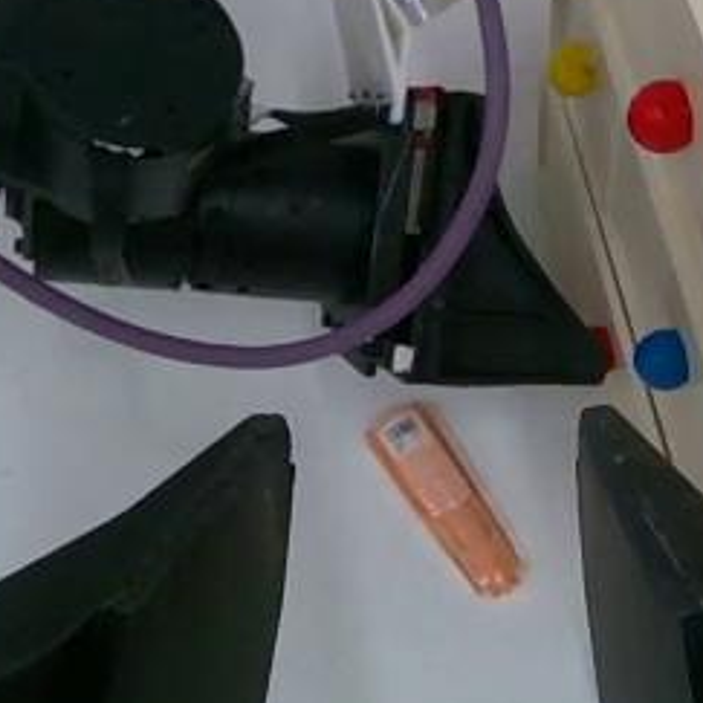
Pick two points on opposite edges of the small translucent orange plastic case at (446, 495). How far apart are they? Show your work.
Physical size ~ 8.5 cm
Edge pixels: (391, 412), (511, 592)
Size in pixels = sqrt((511 - 391)**2 + (592 - 412)**2) = 216 px
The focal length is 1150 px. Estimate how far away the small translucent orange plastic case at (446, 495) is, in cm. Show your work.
Depth = focal length * physical size / size in pixels = 1150 * 8.5 / 216 = 45.3 cm
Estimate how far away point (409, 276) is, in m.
0.375
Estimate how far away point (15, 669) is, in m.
0.069
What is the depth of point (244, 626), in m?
0.122
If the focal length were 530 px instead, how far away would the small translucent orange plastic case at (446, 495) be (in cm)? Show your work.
Depth = focal length * physical size / size in pixels = 530 * 8.5 / 216 = 20.9 cm
